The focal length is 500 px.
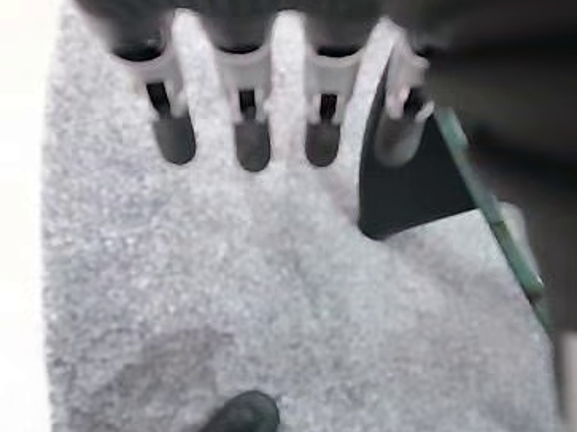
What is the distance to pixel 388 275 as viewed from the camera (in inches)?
25.77

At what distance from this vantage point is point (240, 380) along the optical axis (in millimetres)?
567

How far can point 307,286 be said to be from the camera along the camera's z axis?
2.061ft

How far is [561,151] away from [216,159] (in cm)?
64.6

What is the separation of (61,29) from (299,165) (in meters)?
0.379

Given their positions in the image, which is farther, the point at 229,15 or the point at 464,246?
the point at 464,246

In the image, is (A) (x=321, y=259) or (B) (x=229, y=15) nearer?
(B) (x=229, y=15)

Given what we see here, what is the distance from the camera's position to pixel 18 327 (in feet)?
1.862

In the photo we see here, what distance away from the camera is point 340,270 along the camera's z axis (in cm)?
64.6

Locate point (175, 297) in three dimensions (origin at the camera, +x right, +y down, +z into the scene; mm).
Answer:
(-137, 101, 594)

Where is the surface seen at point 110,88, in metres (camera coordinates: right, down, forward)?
(-0.240, -0.170, 0.696)

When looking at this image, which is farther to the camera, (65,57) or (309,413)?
(65,57)

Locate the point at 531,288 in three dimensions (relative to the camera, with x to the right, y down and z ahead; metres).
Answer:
(0.125, 0.038, 0.253)

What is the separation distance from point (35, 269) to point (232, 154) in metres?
0.287

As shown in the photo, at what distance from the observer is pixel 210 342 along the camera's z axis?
580 millimetres

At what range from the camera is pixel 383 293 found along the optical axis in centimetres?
64.3

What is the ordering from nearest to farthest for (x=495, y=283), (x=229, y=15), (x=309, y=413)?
(x=229, y=15) < (x=309, y=413) < (x=495, y=283)

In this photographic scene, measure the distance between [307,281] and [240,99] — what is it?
500mm

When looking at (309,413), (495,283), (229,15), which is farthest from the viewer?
(495,283)

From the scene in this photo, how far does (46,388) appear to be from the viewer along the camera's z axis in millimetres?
545

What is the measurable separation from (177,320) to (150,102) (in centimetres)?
48.1

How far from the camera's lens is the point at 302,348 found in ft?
1.949

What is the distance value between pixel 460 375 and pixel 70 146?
580mm
